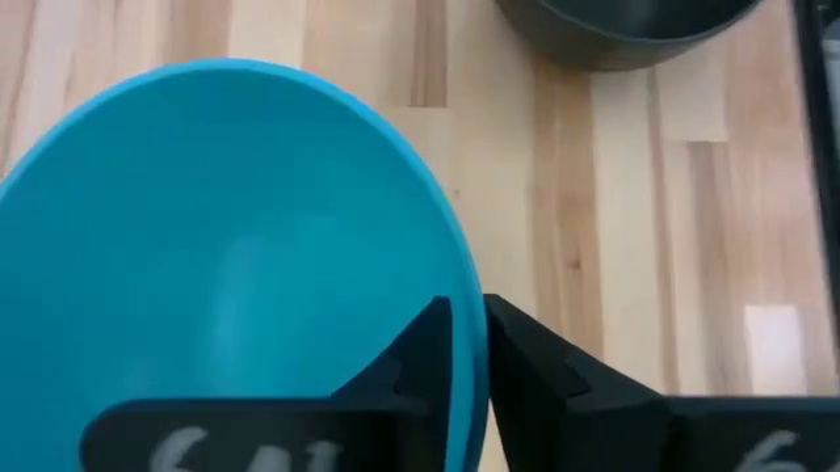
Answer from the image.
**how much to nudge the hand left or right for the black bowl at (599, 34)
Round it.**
0.07 meters right

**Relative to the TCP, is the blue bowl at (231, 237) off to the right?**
Nope

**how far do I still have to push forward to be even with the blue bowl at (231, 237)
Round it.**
0.04 meters

